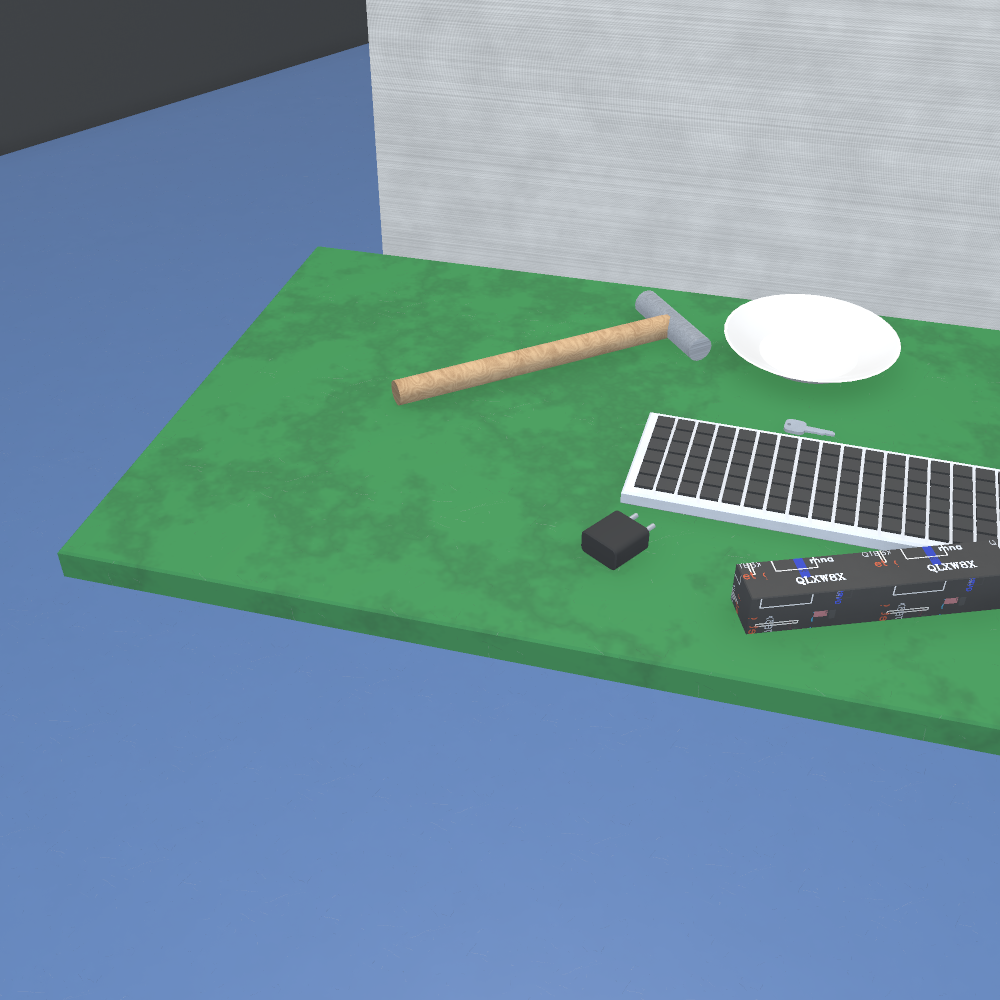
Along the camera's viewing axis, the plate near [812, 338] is 49.6 inches out.
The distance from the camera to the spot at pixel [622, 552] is 38.1 inches.
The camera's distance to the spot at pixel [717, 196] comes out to 60.2 inches.
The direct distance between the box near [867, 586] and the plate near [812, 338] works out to 16.8 inches.
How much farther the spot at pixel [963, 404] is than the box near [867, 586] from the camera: 10.3 inches.
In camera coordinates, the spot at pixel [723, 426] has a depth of 43.7 inches.
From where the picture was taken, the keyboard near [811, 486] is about 40.9 inches away.
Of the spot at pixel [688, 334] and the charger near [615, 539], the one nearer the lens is the charger near [615, 539].
